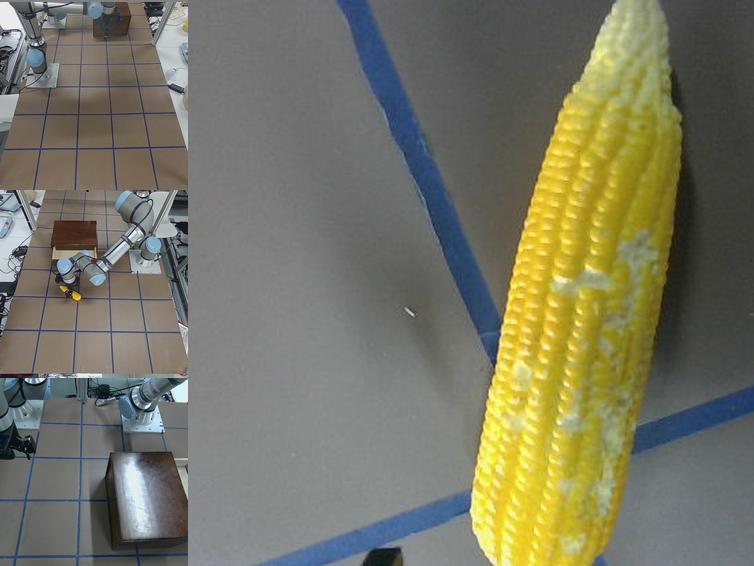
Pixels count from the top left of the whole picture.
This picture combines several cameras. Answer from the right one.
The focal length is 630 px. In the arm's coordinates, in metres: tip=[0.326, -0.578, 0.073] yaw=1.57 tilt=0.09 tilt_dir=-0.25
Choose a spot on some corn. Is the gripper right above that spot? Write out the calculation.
Corn: pixel (580, 328)
Spot straight below the gripper: (586, 489)
Error right in the image ≈ -0.001 m
Error up in the image ≈ 0.052 m
Image right, in the arm's axes = (cos(yaw), sin(yaw)) = (cos(1.57), sin(1.57)) = (0.001, 1.000)
Image up, in the arm's axes = (-sin(yaw), cos(yaw)) = (-1.000, 0.001)
Move = error right × image right + error up × image up = -0.001 × (0.001, 1.000) + 0.052 × (-1.000, 0.001) = (-0.052, -0.001) m
Target = tip + move = (0.326, -0.578) + (-0.052, -0.001) = (0.274, -0.579) m
Distance to move = √((-0.052)² + (-0.001)²) = 0.052 m
Lined up (within 0.02 m)? 0.052 ≥ 0.02, so no
